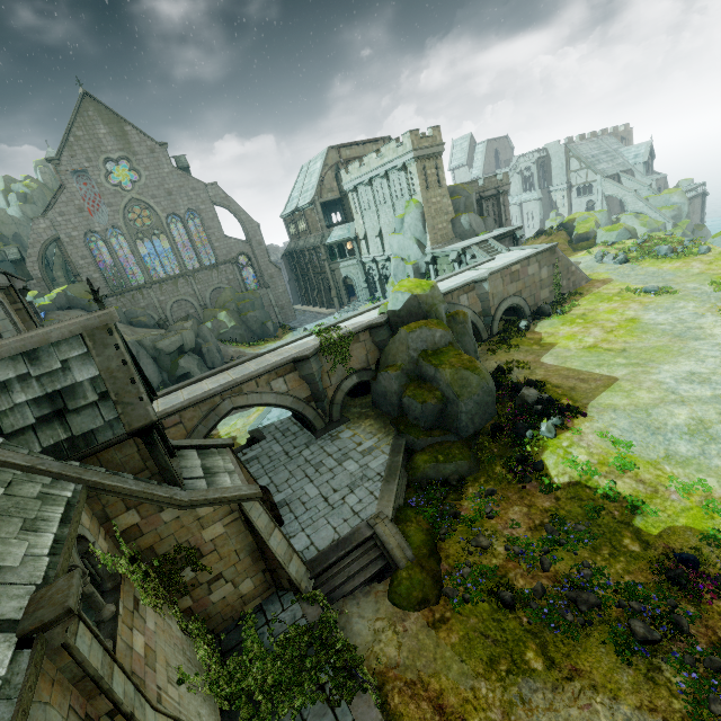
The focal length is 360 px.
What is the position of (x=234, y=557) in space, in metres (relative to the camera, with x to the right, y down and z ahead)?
(-3.96, 6.19, 11.36)

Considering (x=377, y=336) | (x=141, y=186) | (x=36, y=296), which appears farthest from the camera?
(x=141, y=186)

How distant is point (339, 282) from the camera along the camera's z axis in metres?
50.3

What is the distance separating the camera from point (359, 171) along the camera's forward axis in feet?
136

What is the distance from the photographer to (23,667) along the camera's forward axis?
15.1ft

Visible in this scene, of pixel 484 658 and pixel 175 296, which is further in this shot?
pixel 175 296

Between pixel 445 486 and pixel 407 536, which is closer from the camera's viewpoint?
pixel 407 536

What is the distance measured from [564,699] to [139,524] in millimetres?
11707

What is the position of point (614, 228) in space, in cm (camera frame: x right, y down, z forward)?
(2806, -1462, 3981)

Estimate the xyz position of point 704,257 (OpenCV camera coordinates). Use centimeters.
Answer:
(2943, -881, 3083)

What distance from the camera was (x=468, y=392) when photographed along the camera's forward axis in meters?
17.3

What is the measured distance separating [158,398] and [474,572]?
17651 millimetres

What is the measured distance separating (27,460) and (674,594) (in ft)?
56.8

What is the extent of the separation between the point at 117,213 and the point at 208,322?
1567 centimetres

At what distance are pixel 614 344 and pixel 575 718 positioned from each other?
1921cm

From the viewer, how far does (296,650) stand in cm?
1032

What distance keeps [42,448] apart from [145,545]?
3684 millimetres

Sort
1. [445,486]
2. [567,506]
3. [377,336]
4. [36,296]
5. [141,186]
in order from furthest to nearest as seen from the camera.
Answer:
[141,186], [36,296], [377,336], [445,486], [567,506]

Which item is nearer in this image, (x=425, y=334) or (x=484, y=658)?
(x=484, y=658)

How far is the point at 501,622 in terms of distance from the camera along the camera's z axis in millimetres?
10742

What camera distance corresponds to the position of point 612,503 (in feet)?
42.3

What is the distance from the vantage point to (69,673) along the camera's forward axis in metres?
5.40

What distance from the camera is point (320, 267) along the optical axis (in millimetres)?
51812
